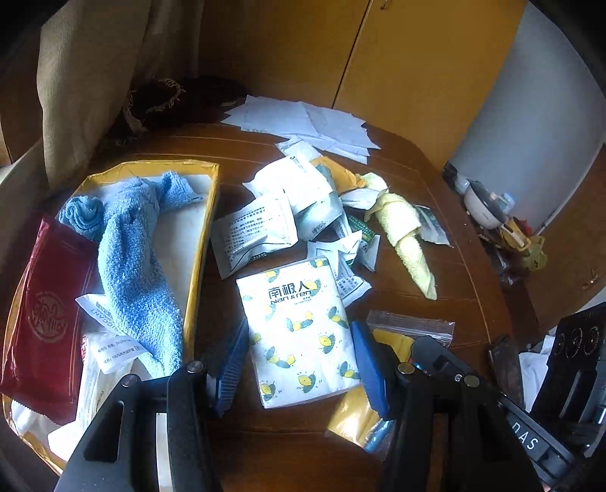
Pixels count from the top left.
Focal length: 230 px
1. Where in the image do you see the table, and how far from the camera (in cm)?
[447, 288], 26 cm
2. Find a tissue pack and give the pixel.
[299, 333]
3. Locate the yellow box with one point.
[197, 265]
